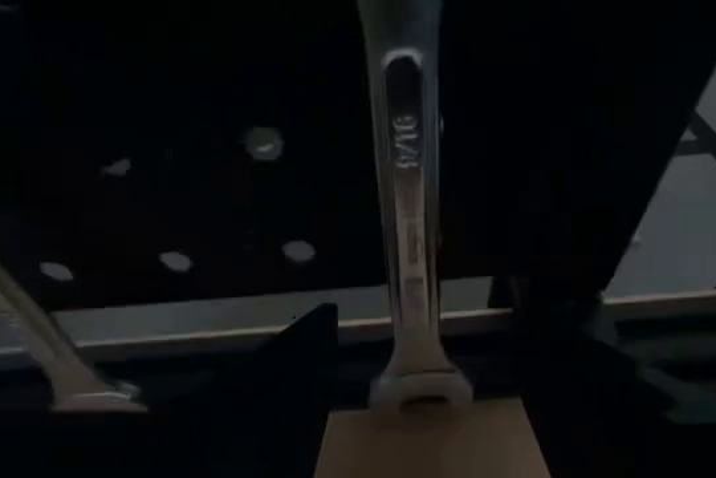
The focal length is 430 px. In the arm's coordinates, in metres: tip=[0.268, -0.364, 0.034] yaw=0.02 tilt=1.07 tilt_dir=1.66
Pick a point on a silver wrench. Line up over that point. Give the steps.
Silver wrench: pixel (407, 239)
Where the gripper would land: (425, 315)
Error right in the picture ≈ -0.002 m
Error up in the picture ≈ 0.000 m
Picture right, in the arm's axes = (cos(yaw), sin(yaw)) = (cos(0.02), sin(0.02)) = (1.000, 0.020)
Picture up, in the arm's axes = (-sin(yaw), cos(yaw)) = (-0.020, 1.000)
Move = error right * picture right + error up * picture up = -0.002 * (1.000, 0.020) + 0.000 * (-0.020, 1.000) = (-0.002, 0.000) m
New position = tip + move = (0.268, -0.364) + (-0.002, 0.000) = (0.266, -0.364) m
Distance to move = sqrt((-0.002)^2 + 0.000^2) = 0.002 m
Lined up before moving (within 0.02 m)? 0.002 < 0.02, so yes
